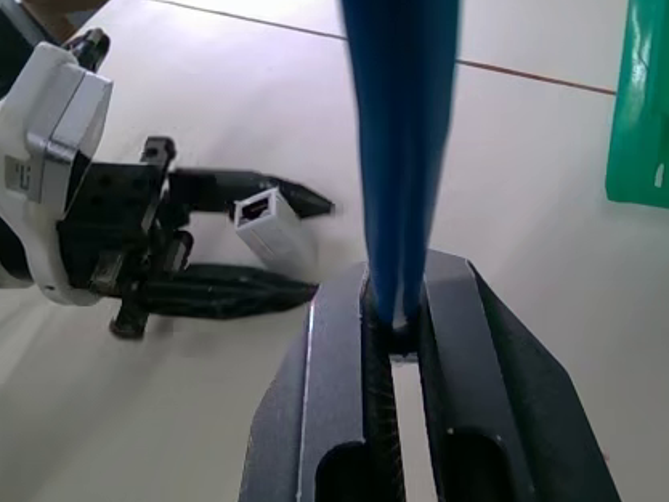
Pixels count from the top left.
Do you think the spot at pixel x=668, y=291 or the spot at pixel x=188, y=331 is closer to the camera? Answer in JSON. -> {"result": "spot at pixel x=668, y=291"}
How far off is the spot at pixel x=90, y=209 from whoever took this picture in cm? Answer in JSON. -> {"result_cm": 27.1}
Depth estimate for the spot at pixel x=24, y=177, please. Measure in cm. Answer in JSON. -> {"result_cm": 23.9}
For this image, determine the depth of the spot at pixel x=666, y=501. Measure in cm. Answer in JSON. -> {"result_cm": 17.0}
